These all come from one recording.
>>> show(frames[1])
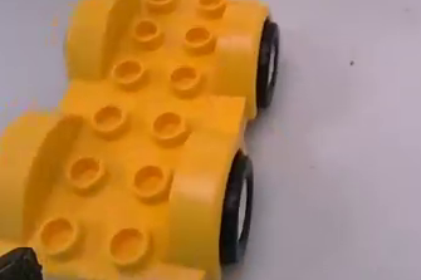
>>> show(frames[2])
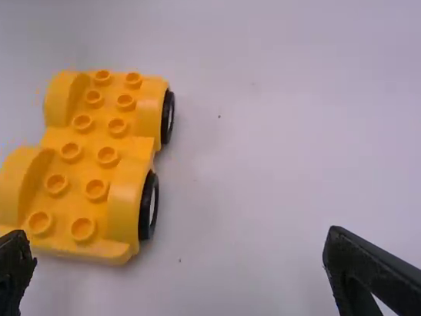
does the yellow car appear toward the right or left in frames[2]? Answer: left
